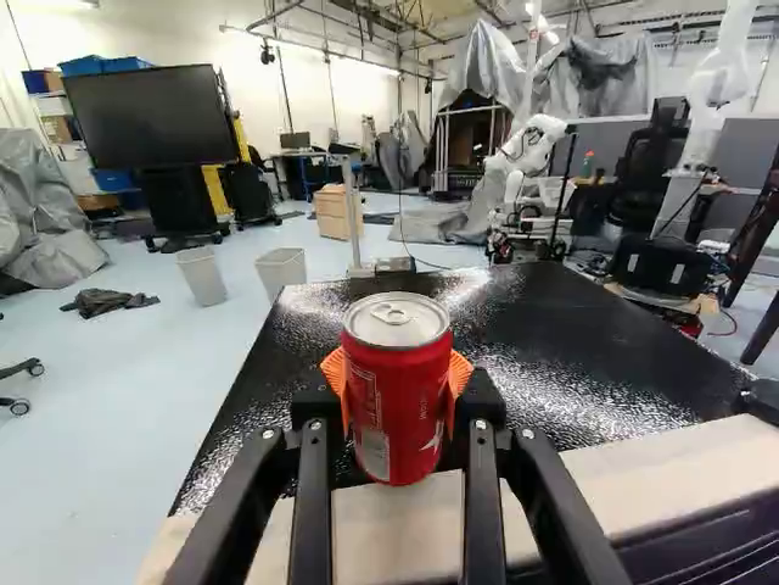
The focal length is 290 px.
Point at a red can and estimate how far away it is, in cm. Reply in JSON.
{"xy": [396, 338], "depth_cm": 13.8}
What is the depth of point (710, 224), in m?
2.333
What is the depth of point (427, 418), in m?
0.157
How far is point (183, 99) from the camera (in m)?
2.818
